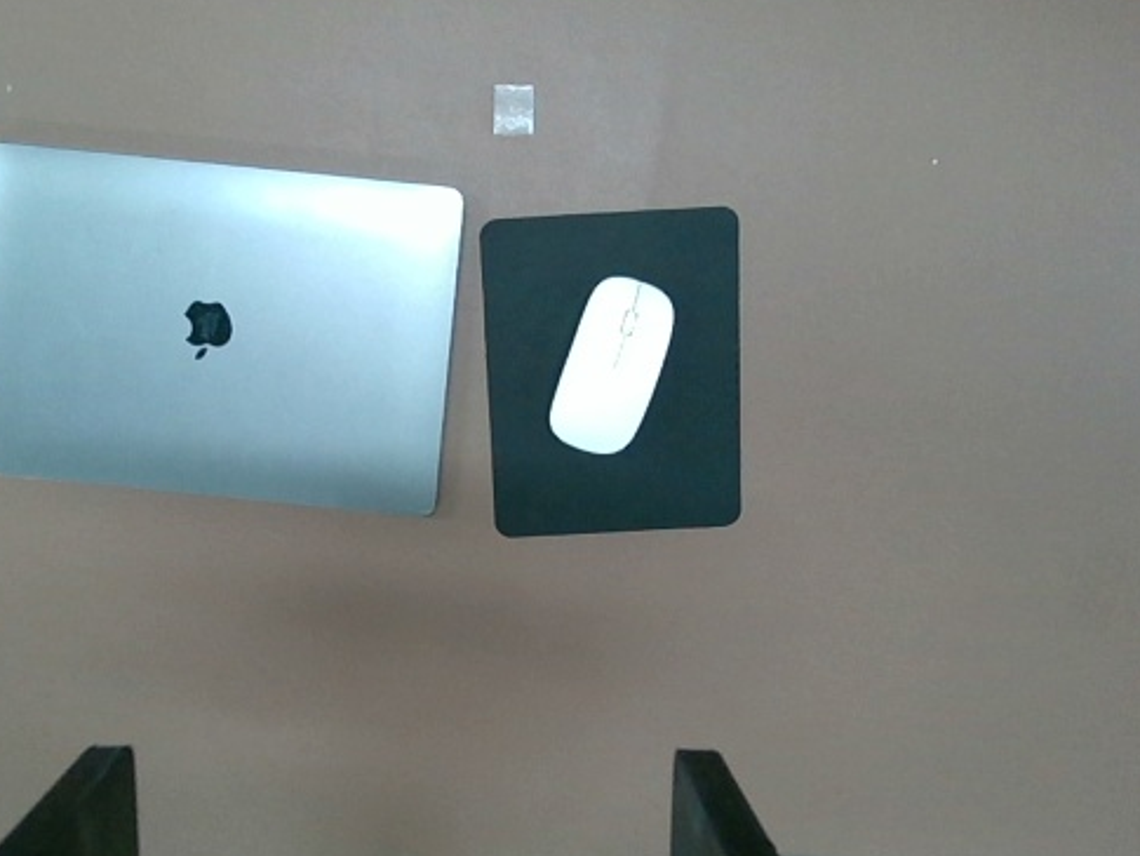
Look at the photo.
grip width for the mouse near (605, 391): 2.3 inches.
measured depth of the mouse near (605, 391): 23.2 inches.
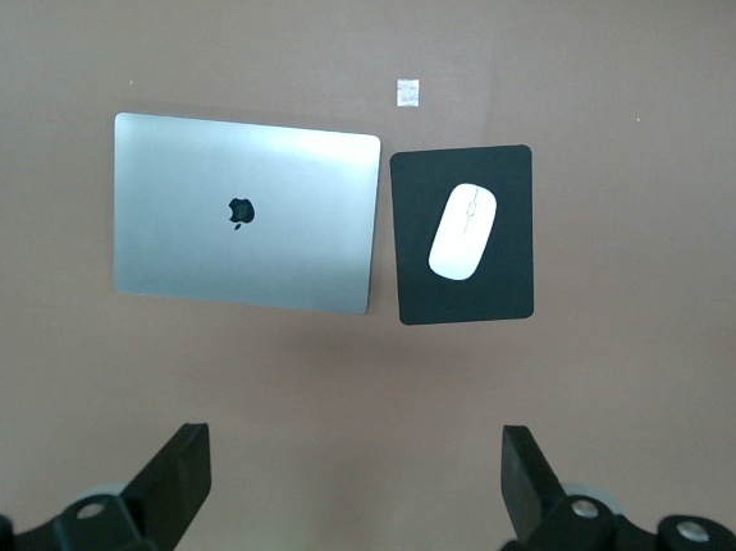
measured depth of the mouse near (465, 228): 22.9 inches.
